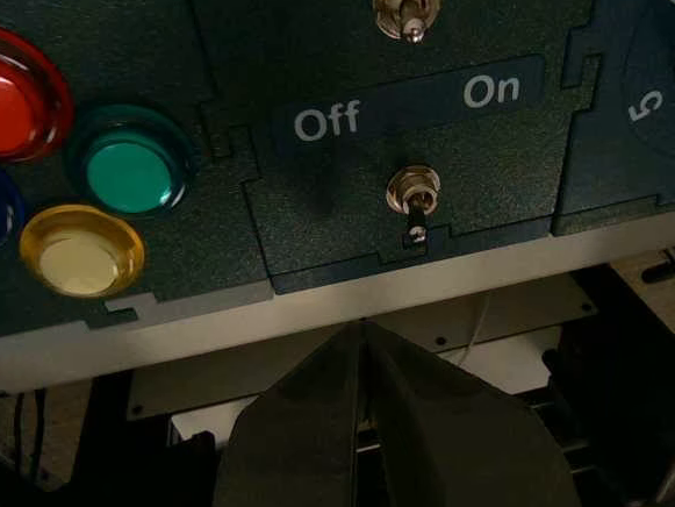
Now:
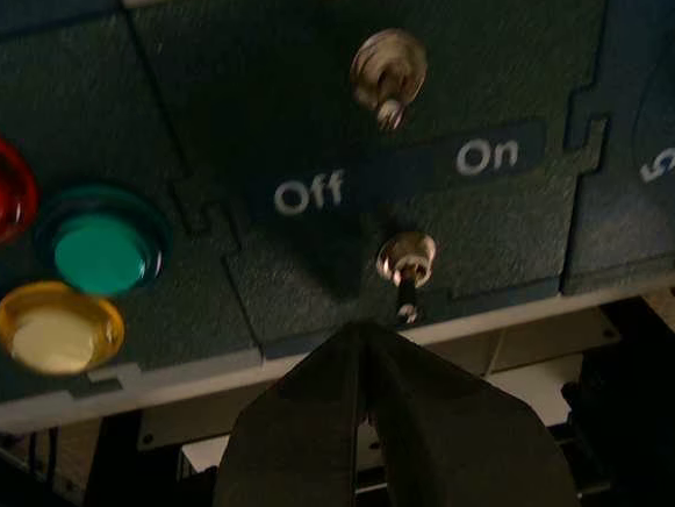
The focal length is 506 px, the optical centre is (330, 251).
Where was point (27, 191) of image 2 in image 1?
[62, 107]
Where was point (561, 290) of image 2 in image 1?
[552, 230]
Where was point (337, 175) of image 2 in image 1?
[353, 104]
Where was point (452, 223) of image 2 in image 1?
[456, 157]
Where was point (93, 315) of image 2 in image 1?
[117, 239]
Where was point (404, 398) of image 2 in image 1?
on the gripper
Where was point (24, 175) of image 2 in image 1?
[61, 90]
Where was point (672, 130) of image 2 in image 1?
[657, 72]
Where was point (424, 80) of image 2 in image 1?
[440, 9]
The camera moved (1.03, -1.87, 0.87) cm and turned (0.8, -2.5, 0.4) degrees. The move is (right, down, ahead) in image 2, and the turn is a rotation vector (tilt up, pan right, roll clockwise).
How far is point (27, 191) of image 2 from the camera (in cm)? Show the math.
Match in image 1: (62, 107)
Lens distortion: small
With the camera's turn undone = (62, 107) rotated by (-0.8, 2.5, -0.4) degrees = (90, 119)
Disparity in y = 119 - 191 = -72 px
Pixels from centre = 119 - 251 = -132 px
Depth = (focal length * move down - pixels from centre * move ahead) / disparity = (506 * (-1.87) - (-132) * 0.87) / (-72) = (-946.22 - (-114.84)) / (-72) = -831.38 / (-72) = 11.5 cm
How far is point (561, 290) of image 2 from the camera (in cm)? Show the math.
Match in image 1: (552, 230)
Lens distortion: small
With the camera's turn undone = (552, 230) rotated by (-0.8, 2.5, -0.4) degrees = (579, 235)
Disparity in y = 235 - 290 = -55 px
Pixels from centre = 235 - 251 = -16 px
Depth = (focal length * move down - pixels from centre * move ahead) / disparity = (506 * (-1.87) - (-16) * 0.87) / (-55) = (-946.22 - (-13.92)) / (-55) = -932.3 / (-55) = 17.0 cm
